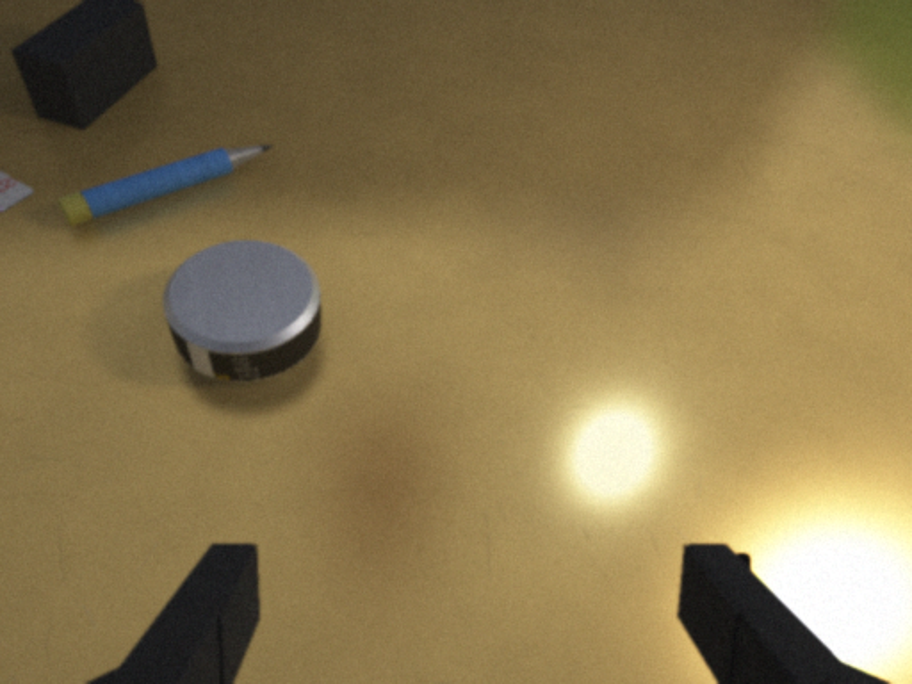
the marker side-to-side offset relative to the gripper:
191 mm to the left
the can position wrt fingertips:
110 mm to the left, 21 mm up, 244 mm forward
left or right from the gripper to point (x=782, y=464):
right
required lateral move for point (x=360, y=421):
left
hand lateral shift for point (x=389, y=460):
31 mm to the left
